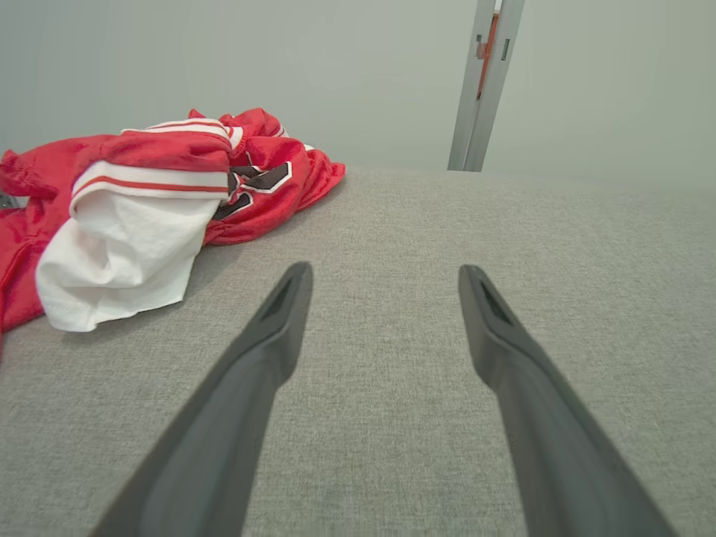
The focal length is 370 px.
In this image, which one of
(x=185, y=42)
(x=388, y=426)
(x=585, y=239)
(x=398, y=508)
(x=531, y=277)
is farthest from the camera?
(x=185, y=42)

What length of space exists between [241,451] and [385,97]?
71.6 centimetres

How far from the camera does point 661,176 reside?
75.3cm

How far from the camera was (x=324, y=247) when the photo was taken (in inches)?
11.55

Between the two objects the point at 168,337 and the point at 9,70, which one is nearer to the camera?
the point at 168,337

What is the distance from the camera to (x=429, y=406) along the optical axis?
19.5 centimetres

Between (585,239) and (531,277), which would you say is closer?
(531,277)

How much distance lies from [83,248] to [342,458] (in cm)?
18.3

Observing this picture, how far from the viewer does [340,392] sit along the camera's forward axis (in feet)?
0.65

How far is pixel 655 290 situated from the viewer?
10.48 inches

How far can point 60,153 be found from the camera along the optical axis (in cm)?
29.3

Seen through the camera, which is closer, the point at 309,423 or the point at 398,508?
the point at 398,508

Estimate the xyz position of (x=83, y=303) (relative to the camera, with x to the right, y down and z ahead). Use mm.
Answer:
(-156, 20, 210)

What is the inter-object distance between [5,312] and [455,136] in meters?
0.71

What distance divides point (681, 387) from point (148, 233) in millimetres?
325

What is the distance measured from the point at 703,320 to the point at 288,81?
0.69 m

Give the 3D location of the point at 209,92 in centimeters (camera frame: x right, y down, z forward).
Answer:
(-28.0, -33.2, 68.3)

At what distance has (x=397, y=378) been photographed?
8.11 inches

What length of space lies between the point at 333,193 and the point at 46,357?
258 mm

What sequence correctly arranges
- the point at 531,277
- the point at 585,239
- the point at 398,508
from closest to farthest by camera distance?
the point at 398,508, the point at 531,277, the point at 585,239

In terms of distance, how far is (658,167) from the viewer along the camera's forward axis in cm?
74.9

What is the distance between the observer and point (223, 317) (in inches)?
9.29

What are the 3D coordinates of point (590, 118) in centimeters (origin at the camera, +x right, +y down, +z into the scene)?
(46.5, -29.9, 69.4)
